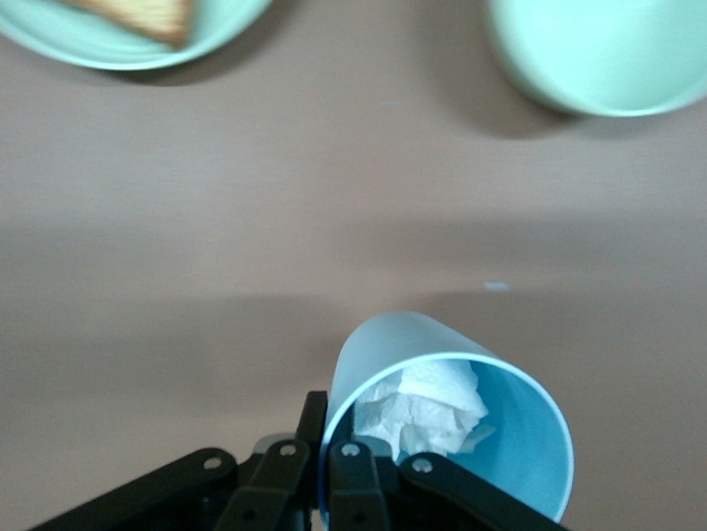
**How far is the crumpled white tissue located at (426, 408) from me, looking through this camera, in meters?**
The camera is 0.17 meters from the crumpled white tissue located at (426, 408).

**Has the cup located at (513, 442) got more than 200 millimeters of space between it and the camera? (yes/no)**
No

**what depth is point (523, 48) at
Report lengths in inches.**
Around 10 inches.

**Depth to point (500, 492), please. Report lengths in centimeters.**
10 centimeters.

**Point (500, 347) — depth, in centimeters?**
Point (500, 347) sits about 29 centimeters away.

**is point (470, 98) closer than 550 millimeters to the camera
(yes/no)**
Yes

